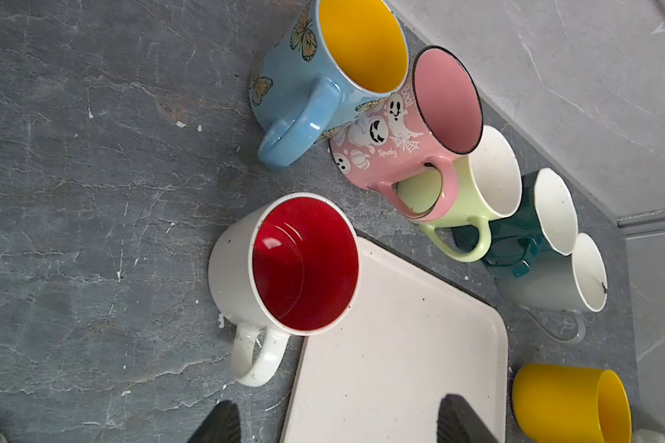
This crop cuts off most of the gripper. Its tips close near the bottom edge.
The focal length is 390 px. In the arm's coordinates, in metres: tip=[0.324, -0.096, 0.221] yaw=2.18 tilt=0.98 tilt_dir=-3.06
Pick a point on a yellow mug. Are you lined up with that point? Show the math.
Yellow mug: pixel (568, 409)
Spot straight below the gripper: (151, 379)
Gap right in the picture ~ 0.398 m
Gap up in the picture ~ -0.041 m
Picture right, in the arm's axes = (cos(yaw), sin(yaw)) = (cos(2.18), sin(2.18)) = (-0.572, 0.820)
Picture up, in the arm's axes = (-sin(yaw), cos(yaw)) = (-0.820, -0.572)
Move = gap right * picture right + gap up * picture up = 0.398 * (-0.572, 0.820) + (-0.041) * (-0.820, -0.572) = (-0.194, 0.350) m
Goal = tip + move = (0.324, -0.096) + (-0.194, 0.350) = (0.130, 0.254) m
Distance to move = sqrt((-0.194)**2 + 0.350**2) = 0.400 m
Lined up (within 0.02 m)? 0.400 >= 0.02, so no
